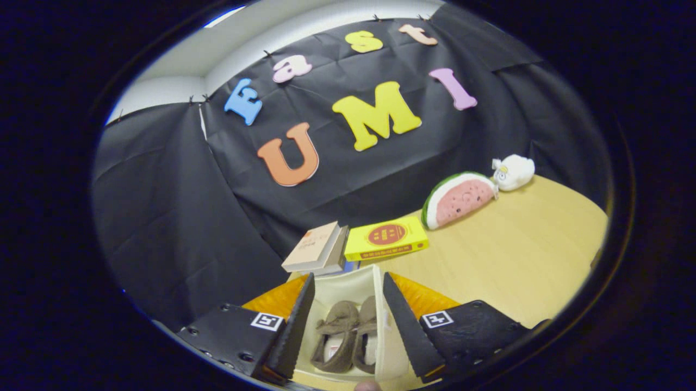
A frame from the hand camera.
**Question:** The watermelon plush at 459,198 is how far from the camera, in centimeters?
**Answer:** Approx. 51 cm

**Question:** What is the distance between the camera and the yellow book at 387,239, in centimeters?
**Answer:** Approx. 54 cm

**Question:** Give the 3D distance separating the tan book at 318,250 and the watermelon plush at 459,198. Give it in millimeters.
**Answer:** Approx. 522 mm

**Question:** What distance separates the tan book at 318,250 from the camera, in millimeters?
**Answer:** Approx. 567 mm

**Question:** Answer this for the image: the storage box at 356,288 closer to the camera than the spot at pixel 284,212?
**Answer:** Yes

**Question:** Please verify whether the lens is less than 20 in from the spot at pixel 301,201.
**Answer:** No

